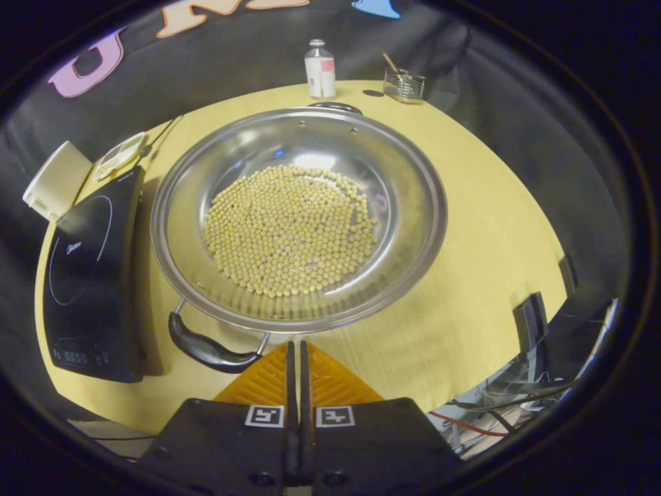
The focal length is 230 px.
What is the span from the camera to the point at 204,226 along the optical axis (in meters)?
0.21

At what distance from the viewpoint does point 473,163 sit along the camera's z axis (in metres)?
0.32

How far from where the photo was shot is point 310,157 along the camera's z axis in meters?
0.25

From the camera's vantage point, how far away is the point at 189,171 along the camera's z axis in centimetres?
19.6

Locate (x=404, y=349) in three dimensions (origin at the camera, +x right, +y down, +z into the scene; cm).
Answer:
(7.3, 10.6, 17.9)

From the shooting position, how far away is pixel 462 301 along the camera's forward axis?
20.4 centimetres

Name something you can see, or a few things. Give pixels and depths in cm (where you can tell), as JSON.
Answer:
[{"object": "stick", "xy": [390, 63]}, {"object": "yellow wooden tabletop", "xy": [476, 234], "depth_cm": 24.4}, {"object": "cream-white toaster", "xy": [56, 181]}, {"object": "flat black induction cooktop", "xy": [90, 276]}, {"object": "pink label", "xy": [328, 65]}]

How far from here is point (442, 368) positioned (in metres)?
0.17

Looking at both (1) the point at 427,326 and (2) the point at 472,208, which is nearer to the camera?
(1) the point at 427,326

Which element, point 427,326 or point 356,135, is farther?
point 356,135

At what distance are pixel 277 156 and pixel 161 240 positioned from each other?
177 millimetres

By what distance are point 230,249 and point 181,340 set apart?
0.12 metres

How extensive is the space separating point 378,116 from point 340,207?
0.30 metres

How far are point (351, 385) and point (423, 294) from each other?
0.15 metres

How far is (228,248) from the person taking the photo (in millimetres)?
207

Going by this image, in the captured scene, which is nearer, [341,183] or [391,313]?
[391,313]

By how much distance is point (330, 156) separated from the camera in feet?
0.81

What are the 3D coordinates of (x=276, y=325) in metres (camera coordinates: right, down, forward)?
(-0.034, 0.058, 0.133)
